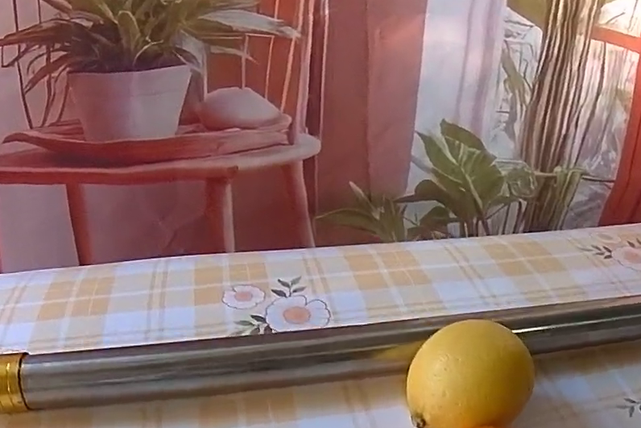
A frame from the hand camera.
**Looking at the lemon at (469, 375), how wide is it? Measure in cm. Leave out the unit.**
5.9

